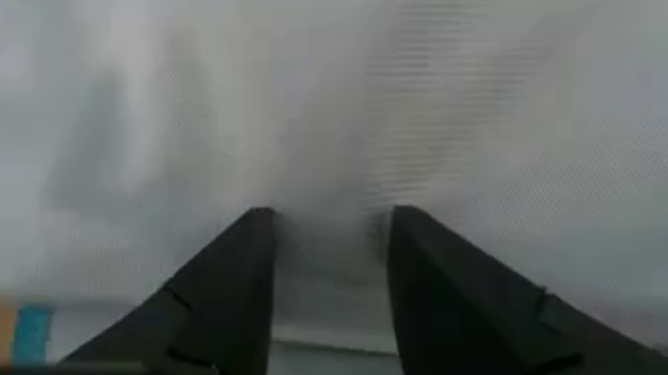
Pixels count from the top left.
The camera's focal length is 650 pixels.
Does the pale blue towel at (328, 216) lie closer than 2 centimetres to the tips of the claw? yes
